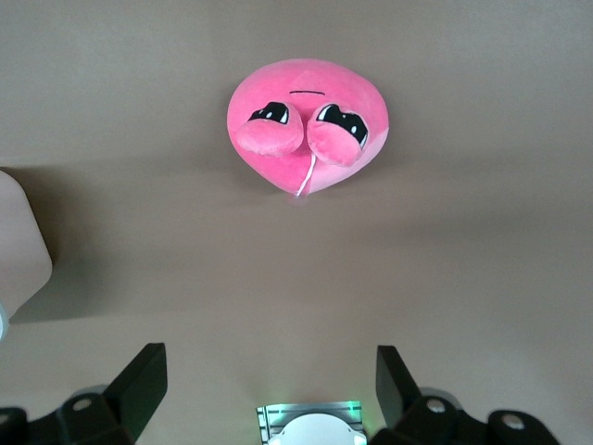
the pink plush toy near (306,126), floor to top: 20.2 cm.
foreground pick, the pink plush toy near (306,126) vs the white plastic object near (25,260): The pink plush toy.
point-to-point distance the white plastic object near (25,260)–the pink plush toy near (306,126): 43.9 cm.
